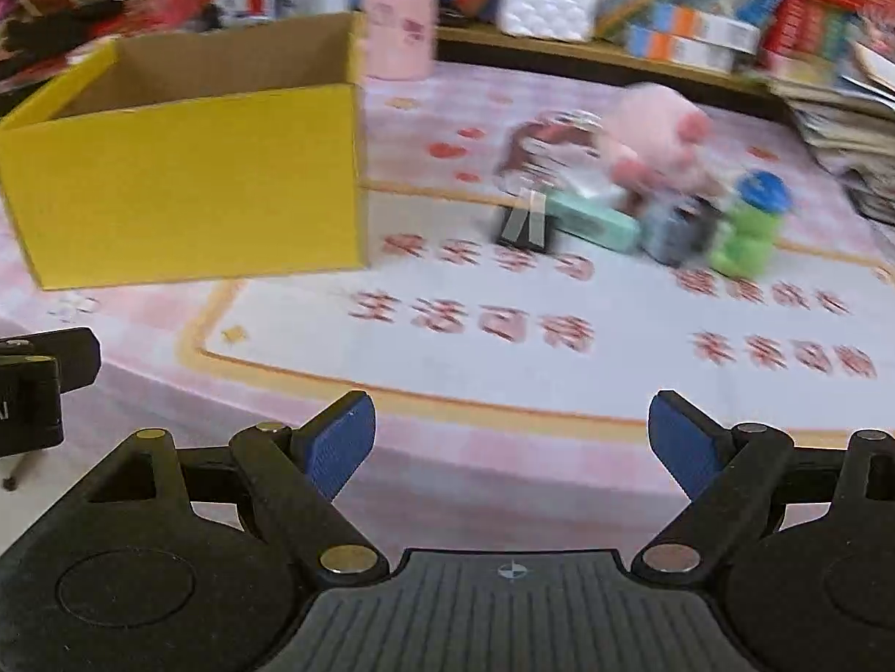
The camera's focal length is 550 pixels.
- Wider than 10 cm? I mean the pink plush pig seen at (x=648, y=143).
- No.
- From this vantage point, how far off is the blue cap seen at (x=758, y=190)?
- 33.1 cm.
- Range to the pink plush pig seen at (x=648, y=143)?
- 36.8 cm.
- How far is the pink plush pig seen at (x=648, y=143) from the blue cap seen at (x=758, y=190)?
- 8.4 cm.
